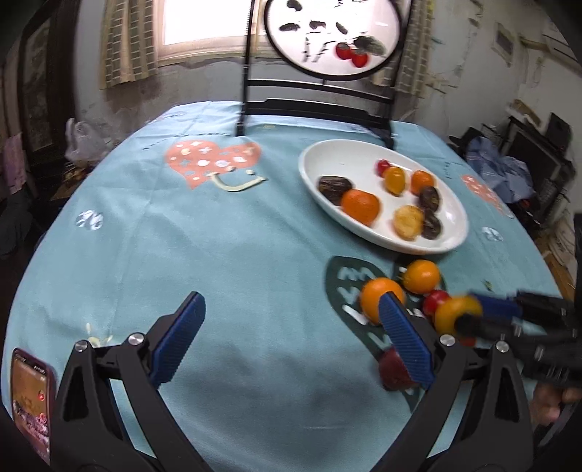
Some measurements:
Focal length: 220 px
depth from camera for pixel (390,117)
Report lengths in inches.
It's roughly 17.8 inches from the lens.

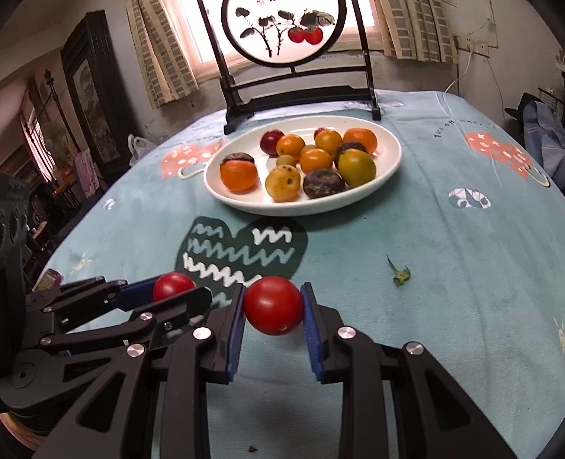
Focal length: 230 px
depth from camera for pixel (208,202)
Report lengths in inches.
It's roughly 11.2 inches from the lens.

